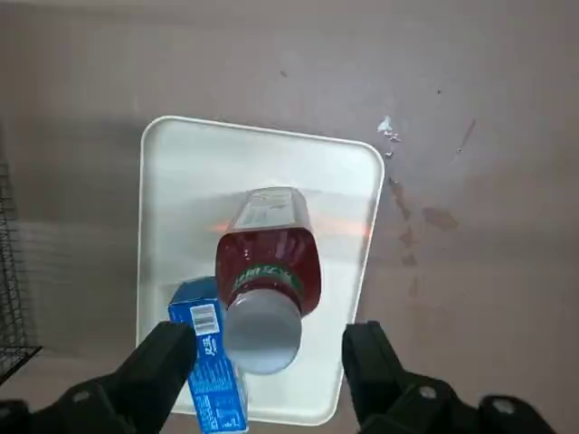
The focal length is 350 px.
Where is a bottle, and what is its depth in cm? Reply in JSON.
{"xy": [268, 275], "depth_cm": 19.7}
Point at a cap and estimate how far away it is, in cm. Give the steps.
Position in the image: (262, 329)
Edges: (262, 289), (262, 373)
Apparent span = 373 - 289 = 84 px
Real span ≈ 4.1 cm
Depth = focal length × real span / apparent span = 350 × 4.1 / 84 = 17.1 cm
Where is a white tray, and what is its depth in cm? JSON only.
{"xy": [200, 165], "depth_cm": 38.8}
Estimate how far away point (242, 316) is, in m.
0.17
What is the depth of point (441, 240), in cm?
41.8
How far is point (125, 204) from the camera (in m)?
0.40
